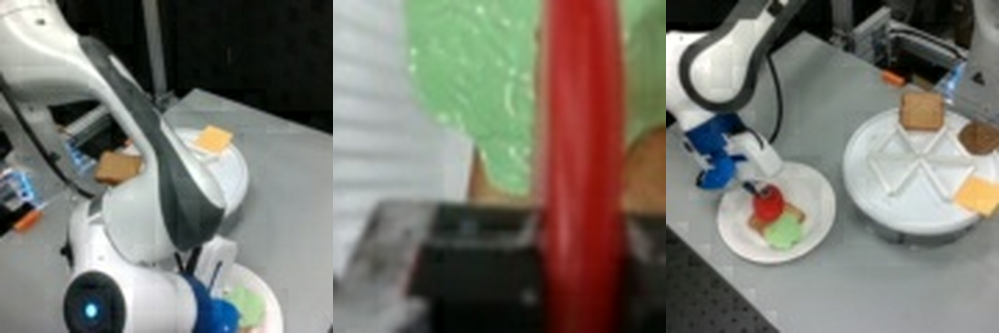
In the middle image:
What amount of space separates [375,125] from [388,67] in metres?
0.016

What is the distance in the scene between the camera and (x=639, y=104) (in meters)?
0.112

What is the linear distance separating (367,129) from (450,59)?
1.66 inches

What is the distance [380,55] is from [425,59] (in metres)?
0.024

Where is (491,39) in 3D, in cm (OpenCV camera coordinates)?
(-0.2, -2.7, 13.2)

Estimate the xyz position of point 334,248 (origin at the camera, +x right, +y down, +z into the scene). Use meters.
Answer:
(-0.047, 0.024, 0.184)

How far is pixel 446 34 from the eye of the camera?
13.9cm

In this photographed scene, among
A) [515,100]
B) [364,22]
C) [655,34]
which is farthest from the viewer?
[364,22]

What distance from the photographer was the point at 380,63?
16.5 centimetres

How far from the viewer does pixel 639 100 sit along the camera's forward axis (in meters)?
0.112

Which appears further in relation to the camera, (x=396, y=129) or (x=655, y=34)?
(x=396, y=129)

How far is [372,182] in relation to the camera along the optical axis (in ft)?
0.575

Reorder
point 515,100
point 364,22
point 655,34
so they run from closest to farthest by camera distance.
point 655,34 → point 515,100 → point 364,22

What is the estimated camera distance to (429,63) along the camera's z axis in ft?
0.474

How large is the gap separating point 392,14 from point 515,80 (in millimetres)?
47

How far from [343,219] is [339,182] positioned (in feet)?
0.035

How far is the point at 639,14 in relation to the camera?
4.31 inches

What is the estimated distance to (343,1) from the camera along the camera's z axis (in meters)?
0.162

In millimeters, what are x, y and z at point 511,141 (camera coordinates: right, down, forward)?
(3, -5, 133)

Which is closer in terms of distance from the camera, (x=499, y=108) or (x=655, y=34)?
(x=655, y=34)

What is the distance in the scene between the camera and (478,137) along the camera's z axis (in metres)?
0.139

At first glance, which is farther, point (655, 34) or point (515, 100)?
point (515, 100)

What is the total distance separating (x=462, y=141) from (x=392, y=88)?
23 mm
